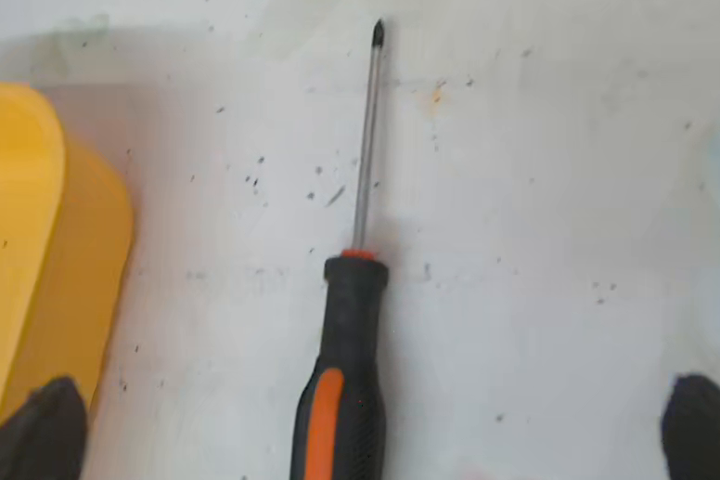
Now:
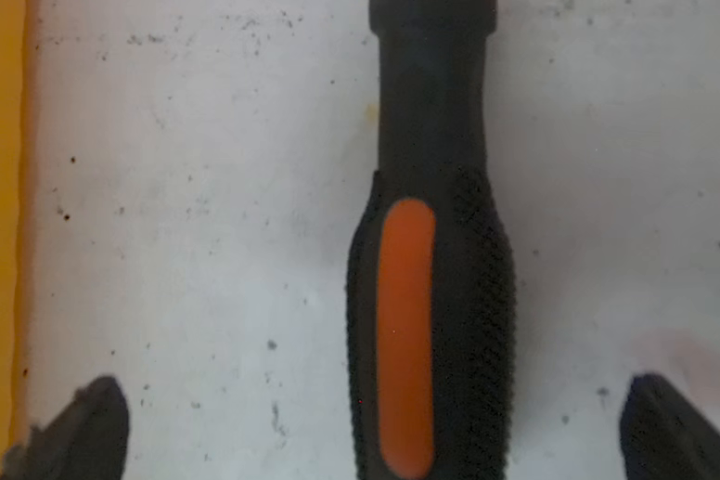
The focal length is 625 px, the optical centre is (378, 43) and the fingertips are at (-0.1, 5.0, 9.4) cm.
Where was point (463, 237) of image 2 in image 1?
[359, 391]
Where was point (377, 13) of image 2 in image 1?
[328, 271]
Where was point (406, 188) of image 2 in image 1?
[331, 362]
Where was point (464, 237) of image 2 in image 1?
[359, 391]
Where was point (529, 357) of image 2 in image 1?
out of view
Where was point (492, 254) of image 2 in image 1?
[374, 406]
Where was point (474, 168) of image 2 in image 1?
[369, 358]
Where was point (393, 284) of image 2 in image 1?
[319, 413]
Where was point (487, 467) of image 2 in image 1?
out of view
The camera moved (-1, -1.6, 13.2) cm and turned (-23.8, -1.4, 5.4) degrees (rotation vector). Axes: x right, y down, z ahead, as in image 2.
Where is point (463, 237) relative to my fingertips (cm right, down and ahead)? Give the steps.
In image 1: (359, 391)
Lens distortion: small, but non-square pixels can throw off triangulation
Depth by eye ≈ 10.7 cm
Right of the camera ≈ 1.5 cm
Down from the camera ≈ 3.1 cm
Offset = (right, down, depth) - fingertips = (1.5, 3.1, 10.7) - (-0.1, 5.0, 9.4) = (1.6, -1.9, 1.3) cm
Would the fingertips close on that exact spot? no
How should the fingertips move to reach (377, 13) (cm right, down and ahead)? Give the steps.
In image 1: (328, 271)
Lens distortion: small, but non-square pixels can throw off triangulation
Depth by eye ≈ 11.9 cm
Right of the camera = (x - centre x) · depth / focal length = (377 - 378) · 11.9 / 625 = 0.0 cm
Down from the camera = (y - centre y) · depth / focal length = (13 - 43) · 11.9 / 625 = -0.6 cm
Offset = (right, down, depth) - fingertips = (0.0, -0.6, 11.9) - (-0.1, 5.0, 9.4) = (0.1, -5.6, 2.5) cm
Would the fingertips close on that exact spot? no
